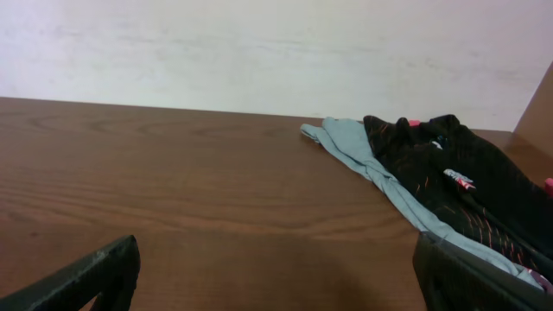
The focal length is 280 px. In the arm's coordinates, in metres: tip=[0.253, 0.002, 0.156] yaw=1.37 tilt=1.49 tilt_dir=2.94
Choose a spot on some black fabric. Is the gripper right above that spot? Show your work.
Black fabric: at (498, 211)
Spot straight below the gripper: below the image
Gap right in the image ≈ 0.286 m
Gap up in the image ≈ 0.205 m
Image right, in the arm's axes = (cos(yaw), sin(yaw)) = (cos(1.37), sin(1.37)) = (0.199, 0.980)
Image up, in the arm's axes = (-sin(yaw), cos(yaw)) = (-0.980, 0.199)
Move = gap right × image right + gap up × image up = 0.286 × (0.199, 0.980) + 0.205 × (-0.980, 0.199) = (-0.144, 0.321) m
Goal = tip + move = (0.253, 0.002) + (-0.144, 0.321) = (0.109, 0.323) m
Distance to move = √((-0.144)² + 0.321²) = 0.352 m
Lined up (within 0.02 m)? 0.352 ≥ 0.02, so no
